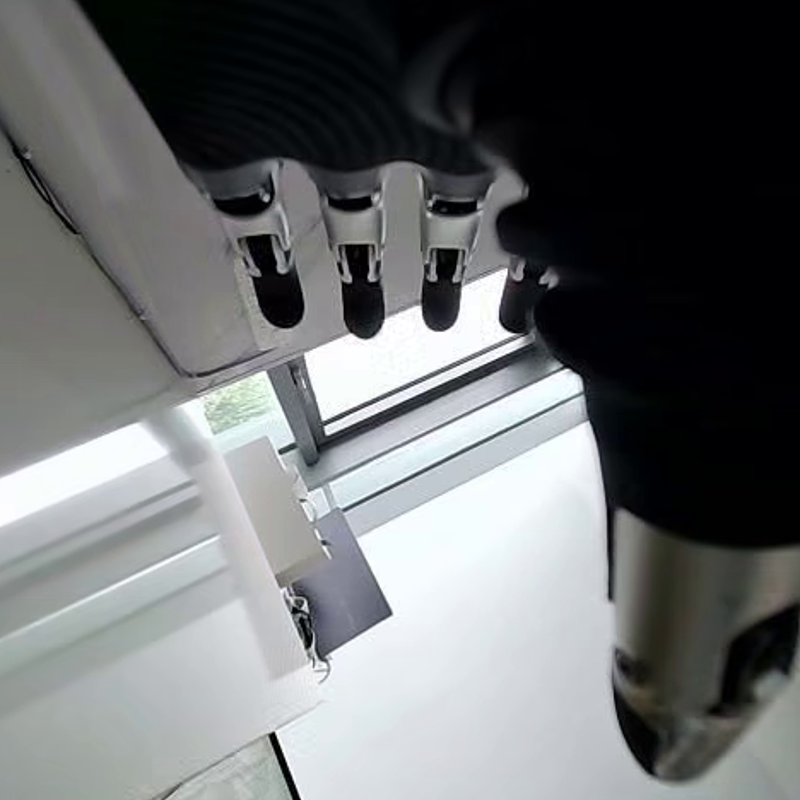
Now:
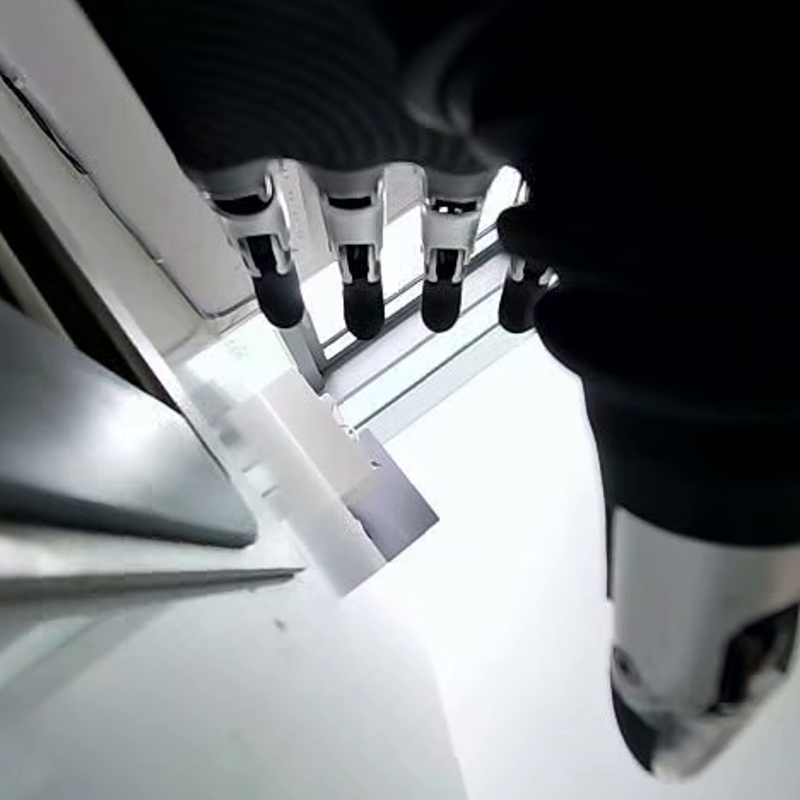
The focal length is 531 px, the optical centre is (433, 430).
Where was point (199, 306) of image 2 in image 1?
[178, 365]
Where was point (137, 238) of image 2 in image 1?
[122, 294]
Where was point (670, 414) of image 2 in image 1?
on the gripper
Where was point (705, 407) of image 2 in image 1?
on the gripper
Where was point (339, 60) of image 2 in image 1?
on the gripper
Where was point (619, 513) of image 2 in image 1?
on the gripper
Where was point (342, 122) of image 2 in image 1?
on the gripper
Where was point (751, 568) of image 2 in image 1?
on the gripper
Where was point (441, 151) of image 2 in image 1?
on the gripper
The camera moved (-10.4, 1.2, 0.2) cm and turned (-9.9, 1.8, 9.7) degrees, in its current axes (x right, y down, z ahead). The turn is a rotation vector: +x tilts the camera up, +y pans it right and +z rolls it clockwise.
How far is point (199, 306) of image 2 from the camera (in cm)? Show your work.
In image 1: (178, 365)
Lens distortion: small
Corrected for the turn = (178, 365) rotated by (9.9, -1.8, -9.7) degrees = (133, 316)
Disparity in x = 133 - 199 = -66 px
Pixels from centre = 133 - 433 = -300 px
Depth = (focal length × move right - pixels from centre × move ahead) / disparity = (531 × (-10.4) - (-300) × 0.2) / (-66) = (-5522.4 - (-60)) / (-66) = -5462.4 / (-66) = 82.8 cm
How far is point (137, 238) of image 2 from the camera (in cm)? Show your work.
In image 1: (122, 294)
Lens distortion: small
Corrected for the turn = (122, 294) rotated by (9.9, -1.8, -9.7) degrees = (54, 249)
Disparity in x = 54 - 137 = -83 px
Pixels from centre = 54 - 433 = -379 px
Depth = (focal length × move right - pixels from centre × move ahead) / disparity = (531 × (-10.4) - (-379) × 0.2) / (-83) = (-5522.4 - (-75.8)) / (-83) = -5446.6 / (-83) = 65.6 cm
